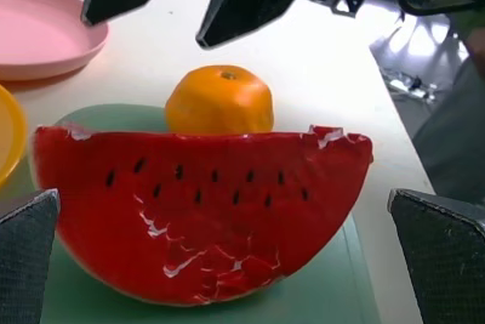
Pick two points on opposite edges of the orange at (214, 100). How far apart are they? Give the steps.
True size: about 6.8 cm
Edge pixels: (169, 100), (270, 100)
Apparent size = 270 - 169 = 101 px
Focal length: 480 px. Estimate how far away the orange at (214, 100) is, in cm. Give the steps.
Distance from the camera = focal length * true size / apparent size = 480 * 6.8 / 101 = 32.3 cm
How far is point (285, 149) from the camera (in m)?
0.216
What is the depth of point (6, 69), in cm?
35.8
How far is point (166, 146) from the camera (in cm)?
20.3
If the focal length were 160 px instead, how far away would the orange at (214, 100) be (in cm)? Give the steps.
Distance from the camera = focal length * true size / apparent size = 160 * 6.8 / 101 = 10.8 cm
